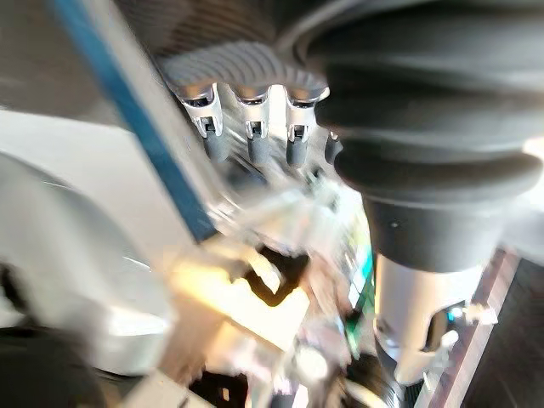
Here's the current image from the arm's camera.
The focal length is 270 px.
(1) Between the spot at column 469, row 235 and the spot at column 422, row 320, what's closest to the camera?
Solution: the spot at column 469, row 235
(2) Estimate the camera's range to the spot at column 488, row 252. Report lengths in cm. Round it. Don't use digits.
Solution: eight centimetres
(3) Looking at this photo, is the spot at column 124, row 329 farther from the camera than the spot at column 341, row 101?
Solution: yes
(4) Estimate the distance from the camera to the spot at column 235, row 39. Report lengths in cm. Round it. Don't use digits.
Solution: seven centimetres
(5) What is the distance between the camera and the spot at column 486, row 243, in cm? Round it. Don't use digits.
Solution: eight centimetres
